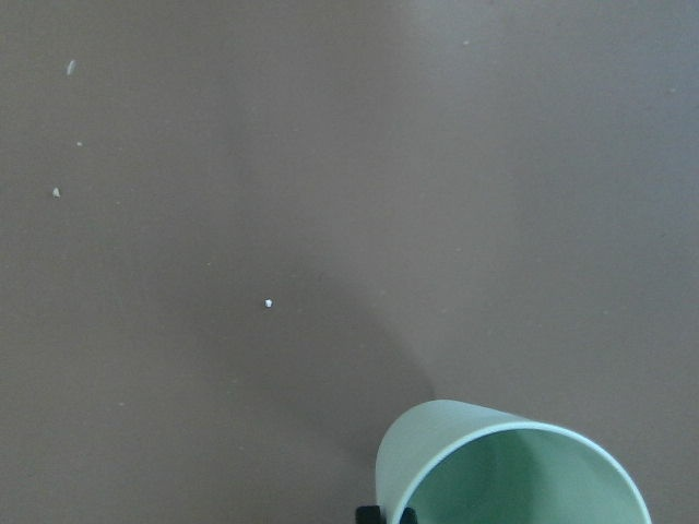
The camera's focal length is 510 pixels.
**Question:** How far is the surface at [295, 75] from where the picture was taken (meters)? A rough figure will do. Return JSON.
**Answer:** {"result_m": 0.23}

**Question:** Tell me the distance from the viewpoint to the surface at [285, 202]. [meters] A rough figure will do. Return JSON.
**Answer:** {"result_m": 0.23}

**Question:** Tell me how far into the scene the surface at [541, 61] sits, measured from the camera. [meters] A rough figure will do. Return JSON.
**Answer:** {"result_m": 0.24}

**Question:** Need depth of the surface at [500, 86] from the camera. [meters] A rough figure will do. Return JSON.
**Answer:** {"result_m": 0.23}

